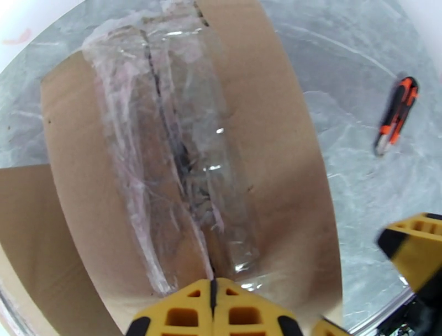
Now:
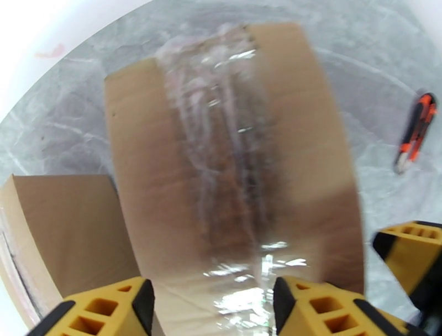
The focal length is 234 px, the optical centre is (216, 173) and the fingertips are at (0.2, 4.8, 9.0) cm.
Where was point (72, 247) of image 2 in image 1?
[39, 244]
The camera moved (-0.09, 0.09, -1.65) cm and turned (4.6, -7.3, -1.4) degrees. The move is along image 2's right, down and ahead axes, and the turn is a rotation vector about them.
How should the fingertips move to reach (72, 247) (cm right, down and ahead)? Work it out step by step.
In image 1: (39, 244)
Lens distortion: small
With the camera's turn undone = (39, 244) rotated by (-4.6, 7.3, 1.4) degrees = (76, 254)
Shift in y = 254 - 247 = 7 px, too small to triangulate
Depth ~ 17.2 cm
Right of the camera ~ -13.1 cm
Down from the camera ~ 6.7 cm
Offset = (right, down, depth) - fingertips = (-13.1, 6.7, 17.2) - (0.2, 4.8, 9.0) = (-13.3, 1.9, 8.2) cm
Between the fingers? no
